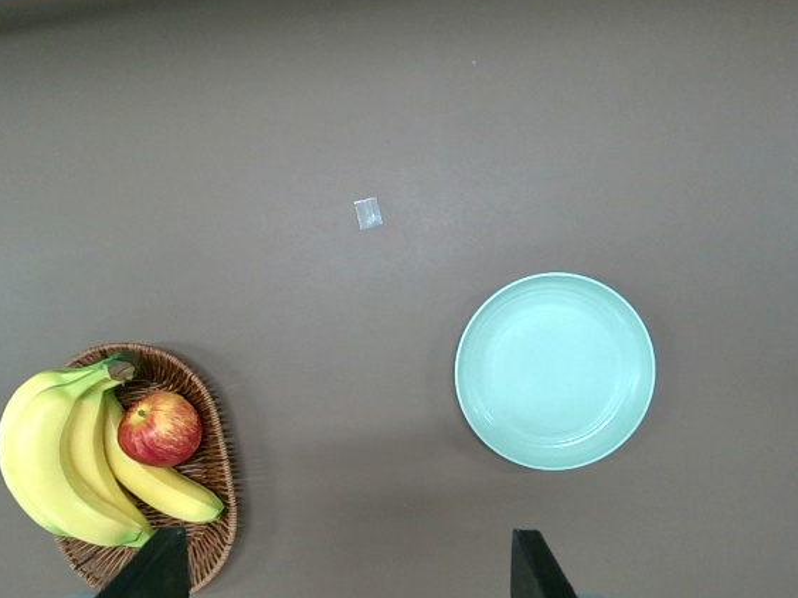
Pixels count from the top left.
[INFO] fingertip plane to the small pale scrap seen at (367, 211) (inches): 17
